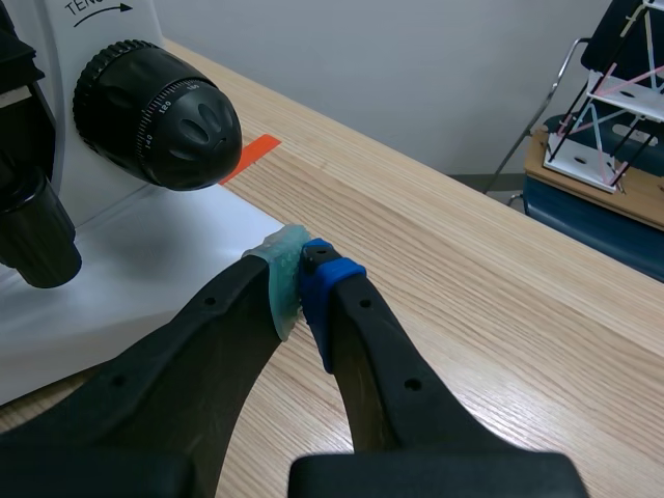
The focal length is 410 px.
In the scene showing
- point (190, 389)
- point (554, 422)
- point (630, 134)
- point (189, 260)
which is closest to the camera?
point (190, 389)

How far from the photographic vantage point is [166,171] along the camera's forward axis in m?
0.165

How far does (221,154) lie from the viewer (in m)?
0.169

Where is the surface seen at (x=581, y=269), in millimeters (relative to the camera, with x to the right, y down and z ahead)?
(200, 18, 331)

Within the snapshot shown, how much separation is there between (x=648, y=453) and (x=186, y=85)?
1.060 feet

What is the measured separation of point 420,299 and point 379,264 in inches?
1.61

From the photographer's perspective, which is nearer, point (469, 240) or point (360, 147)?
point (469, 240)

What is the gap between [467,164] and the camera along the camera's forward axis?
134.3 centimetres

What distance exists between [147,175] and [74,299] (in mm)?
75

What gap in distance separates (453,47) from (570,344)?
1009 mm

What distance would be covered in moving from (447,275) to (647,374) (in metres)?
0.150

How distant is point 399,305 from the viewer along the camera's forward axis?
0.287 meters

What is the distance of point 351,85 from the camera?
1143 mm

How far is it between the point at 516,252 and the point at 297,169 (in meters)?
0.201

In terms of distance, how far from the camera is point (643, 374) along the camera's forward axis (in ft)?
0.906

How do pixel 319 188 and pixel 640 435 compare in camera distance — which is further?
pixel 319 188

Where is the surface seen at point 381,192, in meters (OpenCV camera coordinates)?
(0.038, -0.048, 0.361)

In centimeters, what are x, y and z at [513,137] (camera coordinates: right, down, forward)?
(53.5, -33.6, 123.9)

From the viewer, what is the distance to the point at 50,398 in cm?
21.4

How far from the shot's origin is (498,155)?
129.2 centimetres

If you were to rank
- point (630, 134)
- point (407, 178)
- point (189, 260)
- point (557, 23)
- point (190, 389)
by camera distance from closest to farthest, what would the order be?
1. point (190, 389)
2. point (189, 260)
3. point (407, 178)
4. point (630, 134)
5. point (557, 23)

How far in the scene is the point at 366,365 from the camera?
7.5 cm

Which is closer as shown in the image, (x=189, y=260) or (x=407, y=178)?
(x=189, y=260)
